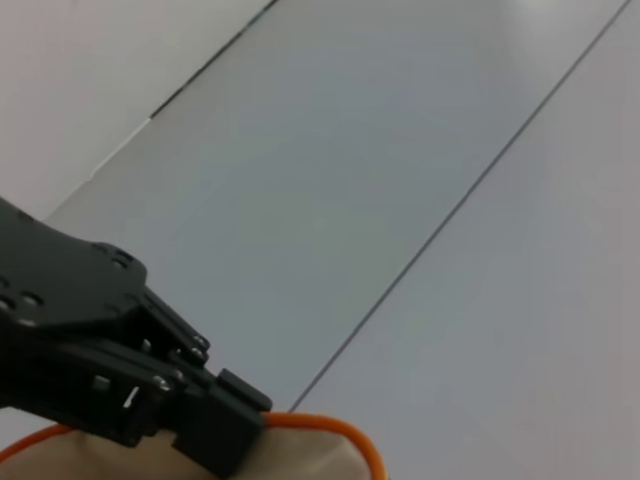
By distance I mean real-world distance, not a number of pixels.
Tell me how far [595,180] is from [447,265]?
143 mm

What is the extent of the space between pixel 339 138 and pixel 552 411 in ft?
1.11

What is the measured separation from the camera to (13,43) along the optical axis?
684 mm

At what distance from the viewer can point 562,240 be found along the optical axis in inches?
22.68

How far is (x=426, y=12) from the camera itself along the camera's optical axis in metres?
0.77

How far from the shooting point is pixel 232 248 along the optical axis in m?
0.67

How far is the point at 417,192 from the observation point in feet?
2.12

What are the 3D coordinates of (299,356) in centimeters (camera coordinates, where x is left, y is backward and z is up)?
(1.7, -58.9, -9.7)

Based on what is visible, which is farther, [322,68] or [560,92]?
[322,68]

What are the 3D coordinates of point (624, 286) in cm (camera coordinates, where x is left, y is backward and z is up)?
(-23.1, -54.0, -3.5)

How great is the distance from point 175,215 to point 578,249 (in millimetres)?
386

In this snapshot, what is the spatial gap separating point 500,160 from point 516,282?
0.13 m

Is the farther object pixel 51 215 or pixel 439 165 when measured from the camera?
pixel 51 215

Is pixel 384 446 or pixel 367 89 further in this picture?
pixel 367 89

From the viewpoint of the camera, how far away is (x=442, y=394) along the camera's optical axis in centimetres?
53.8

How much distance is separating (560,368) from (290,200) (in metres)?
0.29

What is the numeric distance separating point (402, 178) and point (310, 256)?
0.375ft

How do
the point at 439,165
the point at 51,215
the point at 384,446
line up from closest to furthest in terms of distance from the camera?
the point at 384,446
the point at 439,165
the point at 51,215

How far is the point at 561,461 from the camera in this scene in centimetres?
49.0

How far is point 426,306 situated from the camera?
58.0 centimetres

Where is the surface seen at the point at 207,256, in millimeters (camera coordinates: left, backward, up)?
(108, -677, -16)

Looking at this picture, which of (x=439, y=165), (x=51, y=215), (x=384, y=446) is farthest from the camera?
(x=51, y=215)

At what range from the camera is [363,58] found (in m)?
0.76
